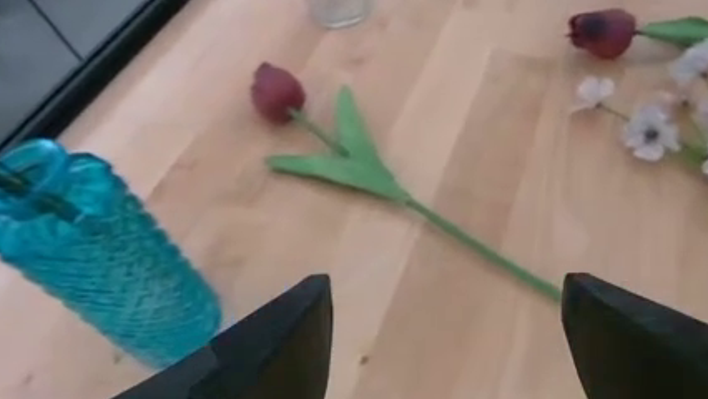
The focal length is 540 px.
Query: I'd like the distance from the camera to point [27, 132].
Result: 16.2 inches.
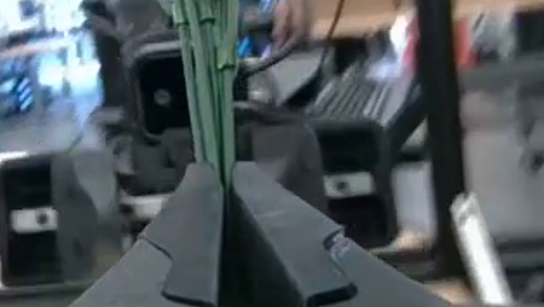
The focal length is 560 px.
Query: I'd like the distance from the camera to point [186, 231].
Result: 3.0 inches.
